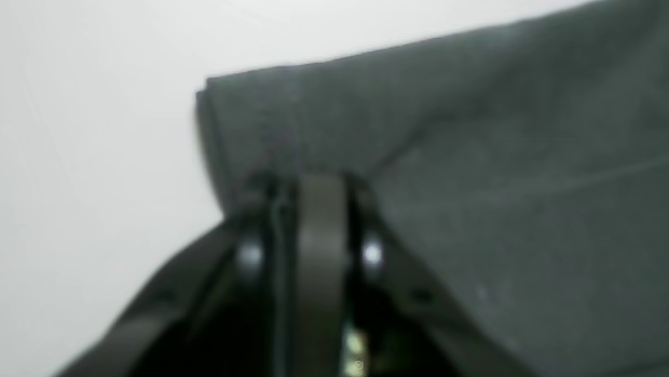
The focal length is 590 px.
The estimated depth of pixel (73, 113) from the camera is 5.2in.
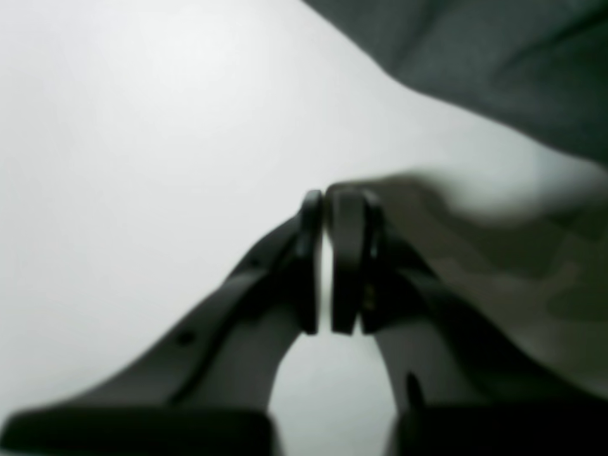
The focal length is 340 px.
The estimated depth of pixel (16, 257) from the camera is 6.1in.
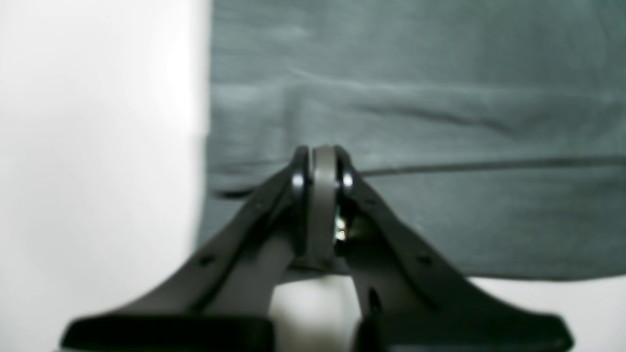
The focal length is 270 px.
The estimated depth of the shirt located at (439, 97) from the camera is 5.8in.
